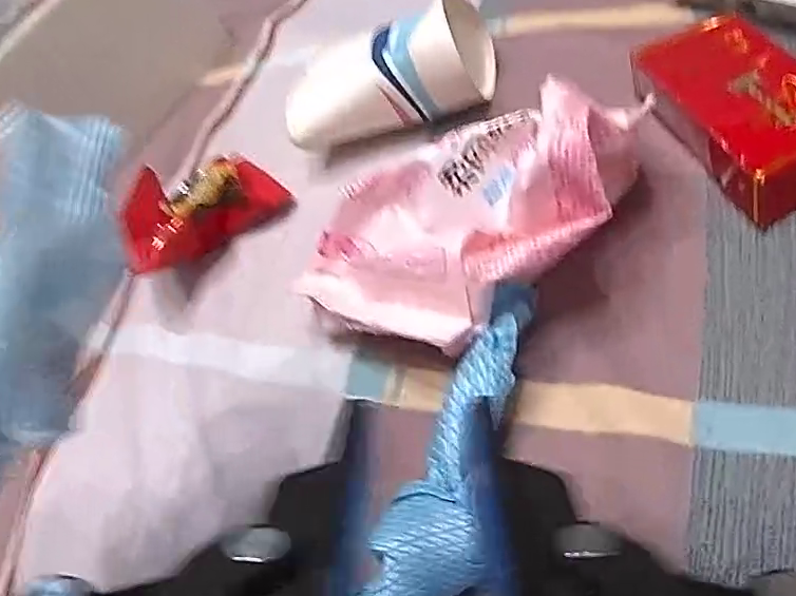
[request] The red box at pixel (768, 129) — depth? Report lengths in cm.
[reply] About 20.1 cm.
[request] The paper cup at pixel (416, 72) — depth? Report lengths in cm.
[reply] About 27.0 cm.
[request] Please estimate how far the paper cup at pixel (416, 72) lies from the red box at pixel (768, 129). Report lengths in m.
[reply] About 0.145 m.
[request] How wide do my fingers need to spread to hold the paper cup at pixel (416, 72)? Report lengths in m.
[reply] About 0.046 m.
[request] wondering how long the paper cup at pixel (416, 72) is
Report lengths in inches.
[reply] About 4.1 in.
